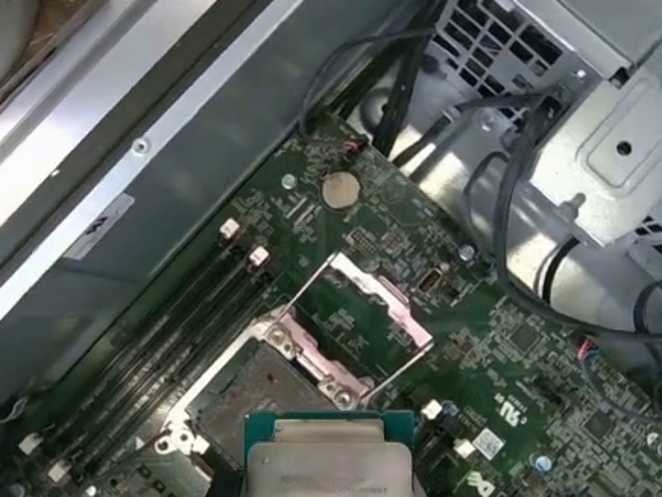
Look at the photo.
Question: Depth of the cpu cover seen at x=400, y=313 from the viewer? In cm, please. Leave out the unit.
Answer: 31.5

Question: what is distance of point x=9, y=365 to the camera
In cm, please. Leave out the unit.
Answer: 24.3

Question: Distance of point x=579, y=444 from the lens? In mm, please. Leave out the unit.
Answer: 314

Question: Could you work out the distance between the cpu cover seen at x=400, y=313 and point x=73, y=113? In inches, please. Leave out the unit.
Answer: 8.7

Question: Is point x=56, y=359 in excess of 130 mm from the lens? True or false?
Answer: True

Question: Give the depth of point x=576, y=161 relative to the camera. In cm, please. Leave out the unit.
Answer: 24.4

